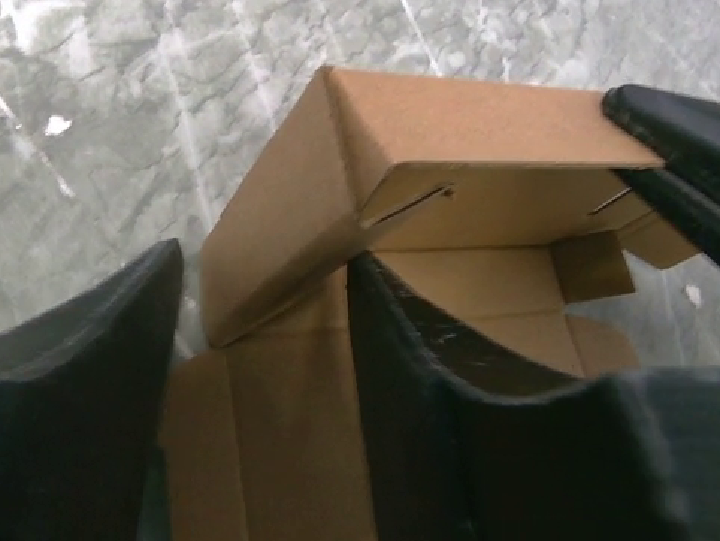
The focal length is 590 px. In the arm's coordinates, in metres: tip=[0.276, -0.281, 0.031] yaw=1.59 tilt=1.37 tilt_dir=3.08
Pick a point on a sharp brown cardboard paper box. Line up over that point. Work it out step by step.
Sharp brown cardboard paper box: at (262, 461)
Spot straight below the gripper: (261, 258)
Error right in the image: about 0.007 m
Error up in the image: about -0.046 m
Image right, in the arm's axes = (cos(yaw), sin(yaw)) = (cos(1.59), sin(1.59)) = (-0.019, 1.000)
Image up, in the arm's axes = (-sin(yaw), cos(yaw)) = (-1.000, -0.019)
Move = error right * image right + error up * image up = 0.007 * (-0.019, 1.000) + (-0.046) * (-1.000, -0.019) = (0.046, 0.008) m
Target = tip + move = (0.276, -0.281) + (0.046, 0.008) = (0.322, -0.273) m
Distance to move = sqrt(0.046^2 + 0.008^2) = 0.047 m
Already lined up (within 0.02 m)? 0.047 >= 0.02, so no
